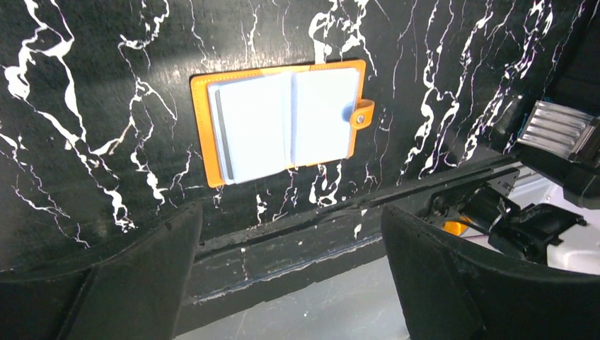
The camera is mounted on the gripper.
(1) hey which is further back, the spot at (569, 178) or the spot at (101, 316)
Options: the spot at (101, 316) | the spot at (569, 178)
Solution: the spot at (569, 178)
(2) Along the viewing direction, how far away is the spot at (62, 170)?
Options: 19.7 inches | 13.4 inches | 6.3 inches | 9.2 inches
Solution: 9.2 inches
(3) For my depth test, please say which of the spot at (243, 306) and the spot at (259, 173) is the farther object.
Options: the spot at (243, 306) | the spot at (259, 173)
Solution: the spot at (243, 306)
